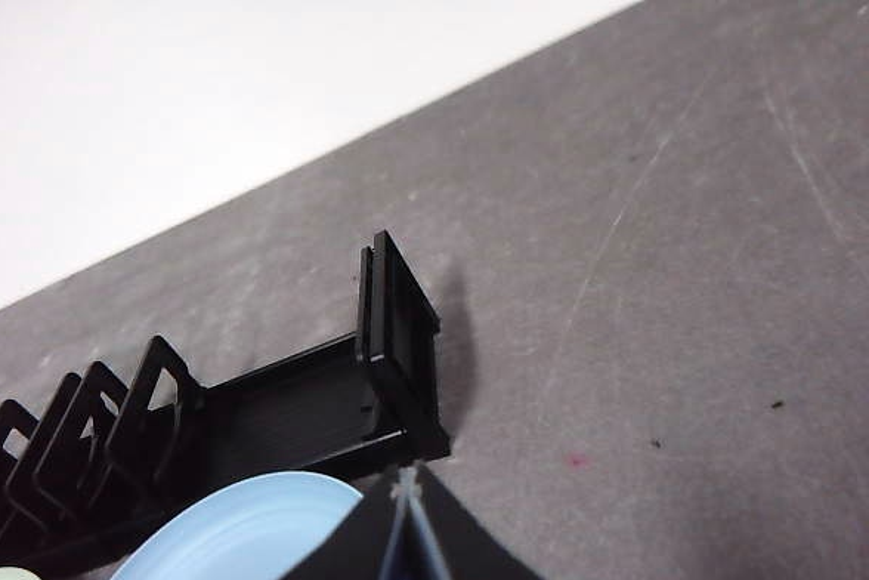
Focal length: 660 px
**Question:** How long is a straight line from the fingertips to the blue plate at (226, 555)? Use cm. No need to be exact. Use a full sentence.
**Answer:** From the end effector fingertips to the blue plate at (226, 555) it is 28 cm.

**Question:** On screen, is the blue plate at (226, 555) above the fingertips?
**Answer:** No.

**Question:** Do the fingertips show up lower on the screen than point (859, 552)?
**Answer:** No.

